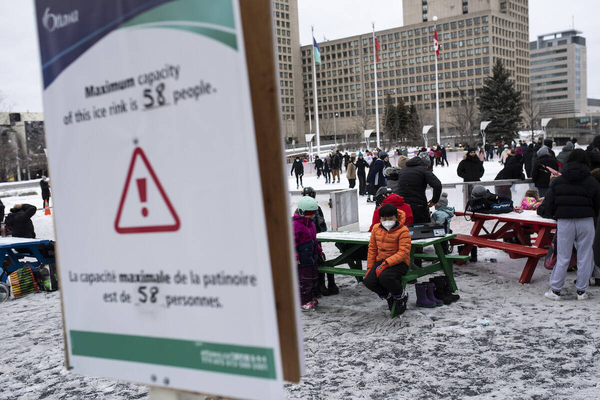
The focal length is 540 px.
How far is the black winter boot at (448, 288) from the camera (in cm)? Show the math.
Edge pixels: (441, 276), (455, 301)
Physical size ≈ 34.8 cm
Apparent size = sqrt((455 - 441)^2 + (301 - 276)^2) = 29 px
Distance from the camera = focal length * physical size / apparent size = 540 * 34.8 / 29 = 648.0 cm
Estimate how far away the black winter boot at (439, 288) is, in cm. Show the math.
Edge pixels: (439, 275), (445, 304)
Physical size ≈ 35.4 cm
Apparent size = sqrt((445 - 439)^2 + (304 - 275)^2) = 30 px
Distance from the camera = focal length * physical size / apparent size = 540 * 35.4 / 30 = 637.2 cm
